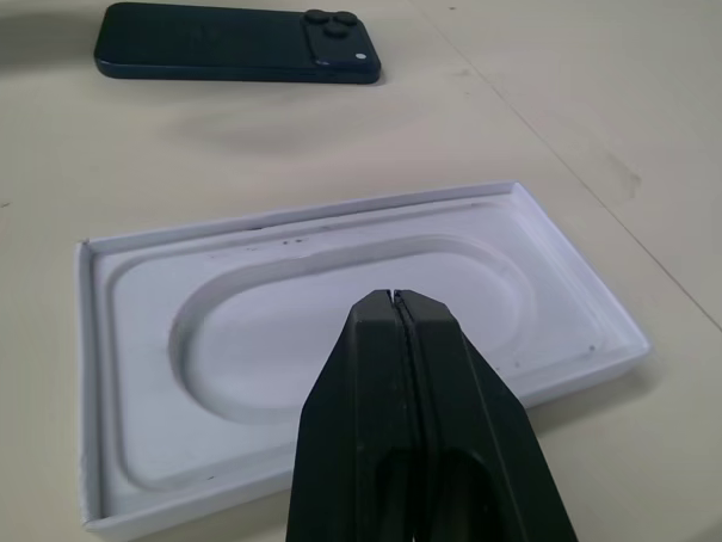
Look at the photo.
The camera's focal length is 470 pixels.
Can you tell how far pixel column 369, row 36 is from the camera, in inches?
12 in
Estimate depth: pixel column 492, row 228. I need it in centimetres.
21 cm
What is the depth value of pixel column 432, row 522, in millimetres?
62 mm
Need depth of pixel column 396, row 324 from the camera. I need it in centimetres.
8 cm
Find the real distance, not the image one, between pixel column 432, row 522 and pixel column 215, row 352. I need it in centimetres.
10 cm
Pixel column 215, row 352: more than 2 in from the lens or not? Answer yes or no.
Yes
